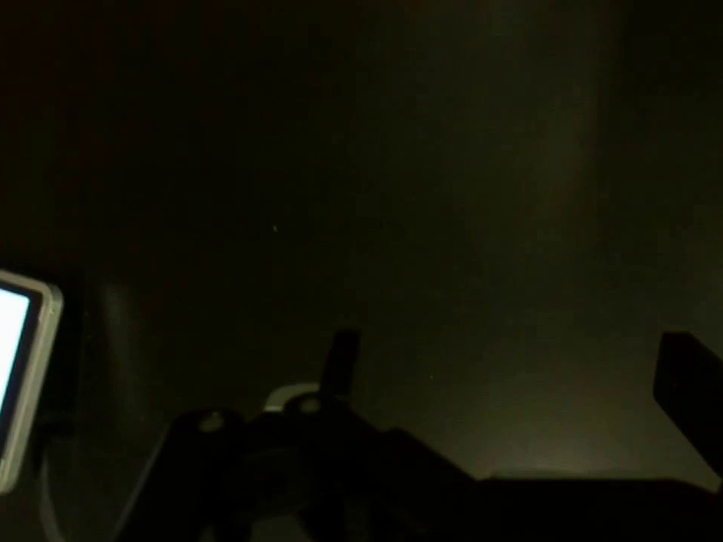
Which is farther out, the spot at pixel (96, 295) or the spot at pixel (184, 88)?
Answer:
The spot at pixel (96, 295).
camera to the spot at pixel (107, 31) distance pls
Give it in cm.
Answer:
51 centimetres.
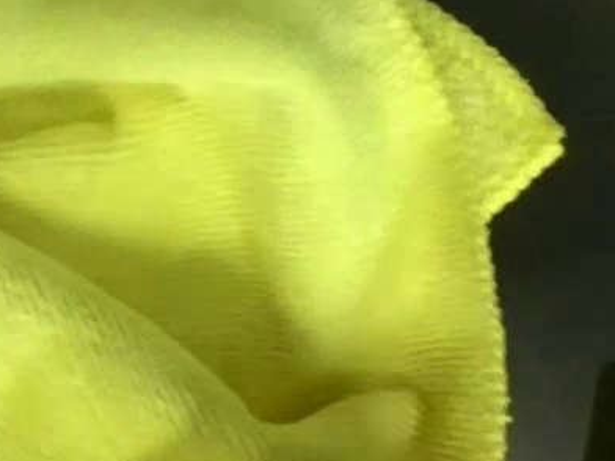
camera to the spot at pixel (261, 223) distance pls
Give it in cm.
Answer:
23 centimetres.
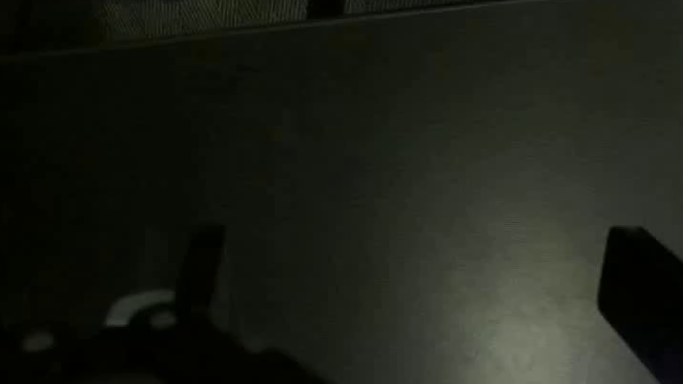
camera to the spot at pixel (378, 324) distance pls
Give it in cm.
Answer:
65 centimetres.
